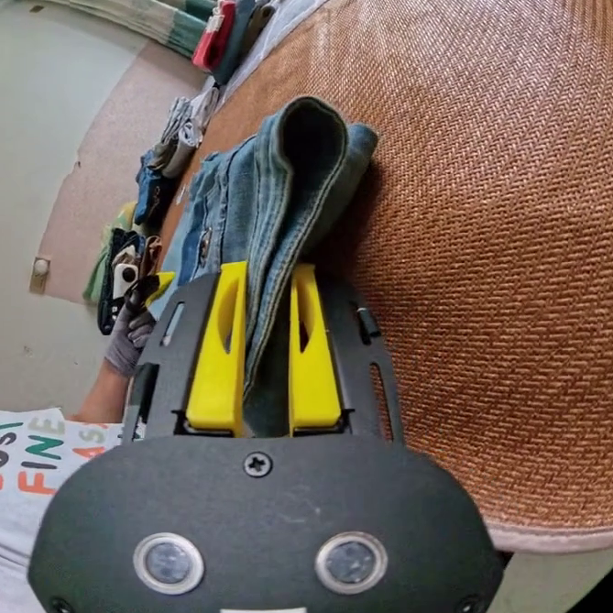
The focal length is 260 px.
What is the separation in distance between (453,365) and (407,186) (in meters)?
0.16

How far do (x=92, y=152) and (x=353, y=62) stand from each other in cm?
229.6

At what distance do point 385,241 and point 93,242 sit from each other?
2.21 m

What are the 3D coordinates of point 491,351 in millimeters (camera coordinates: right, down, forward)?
(128, 34, 154)

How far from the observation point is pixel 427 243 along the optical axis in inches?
7.80

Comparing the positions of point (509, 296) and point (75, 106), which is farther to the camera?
point (75, 106)

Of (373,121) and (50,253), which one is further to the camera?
(50,253)

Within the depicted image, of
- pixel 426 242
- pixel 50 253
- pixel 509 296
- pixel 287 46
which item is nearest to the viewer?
pixel 509 296

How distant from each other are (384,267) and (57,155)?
2.54 m

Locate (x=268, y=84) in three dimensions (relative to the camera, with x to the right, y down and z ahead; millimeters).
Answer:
(-89, -580, 518)

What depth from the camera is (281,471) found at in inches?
1.95

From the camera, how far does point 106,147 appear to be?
57.67 inches

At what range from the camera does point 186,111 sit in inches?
37.51

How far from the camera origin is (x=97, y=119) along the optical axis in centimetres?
134.9

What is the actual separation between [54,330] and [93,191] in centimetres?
115.8

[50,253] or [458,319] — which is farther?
[50,253]

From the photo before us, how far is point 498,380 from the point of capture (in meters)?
0.15

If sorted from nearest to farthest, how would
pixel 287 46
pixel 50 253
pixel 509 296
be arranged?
pixel 509 296 → pixel 287 46 → pixel 50 253

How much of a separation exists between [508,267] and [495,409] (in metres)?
0.10

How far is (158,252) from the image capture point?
0.98 metres

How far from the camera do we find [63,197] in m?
1.32

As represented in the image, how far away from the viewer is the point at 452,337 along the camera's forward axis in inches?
6.95

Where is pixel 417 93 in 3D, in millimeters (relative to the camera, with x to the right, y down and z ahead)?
(130, -224, 209)
